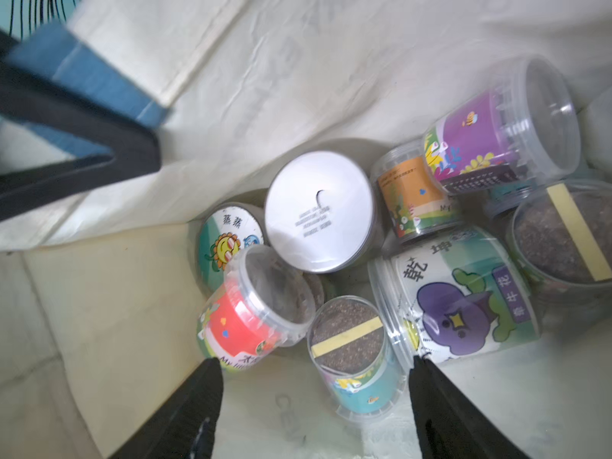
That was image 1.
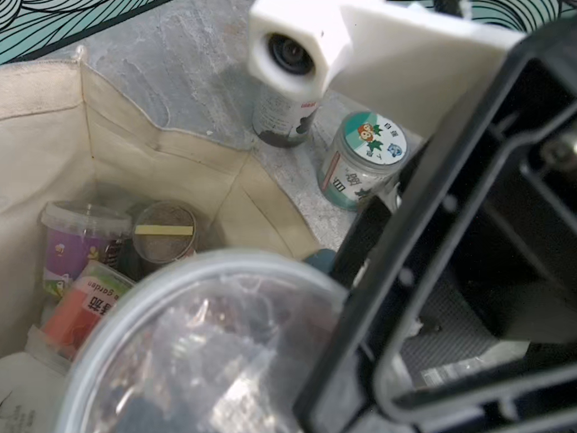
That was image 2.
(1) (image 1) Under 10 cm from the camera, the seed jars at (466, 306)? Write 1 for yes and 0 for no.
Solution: 0
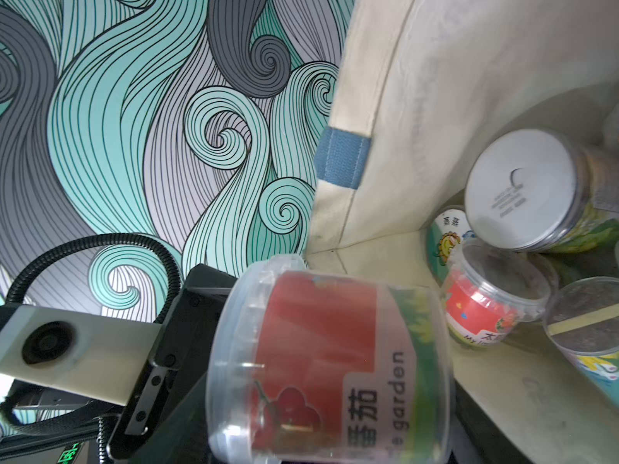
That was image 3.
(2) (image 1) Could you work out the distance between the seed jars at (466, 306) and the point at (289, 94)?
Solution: Roughly 15.4 cm
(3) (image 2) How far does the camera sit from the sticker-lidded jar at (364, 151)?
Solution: Roughly 43.5 cm
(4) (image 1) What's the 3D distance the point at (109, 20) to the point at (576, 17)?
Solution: Roughly 18.3 cm
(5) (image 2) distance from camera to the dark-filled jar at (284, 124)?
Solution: Roughly 49.9 cm
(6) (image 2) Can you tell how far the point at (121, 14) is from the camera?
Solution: Roughly 61.7 cm
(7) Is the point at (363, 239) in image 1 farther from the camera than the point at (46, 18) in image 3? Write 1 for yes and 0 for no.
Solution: 0
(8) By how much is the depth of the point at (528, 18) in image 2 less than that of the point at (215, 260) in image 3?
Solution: 10.3 cm
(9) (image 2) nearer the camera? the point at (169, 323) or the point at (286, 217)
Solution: The point at (169, 323)
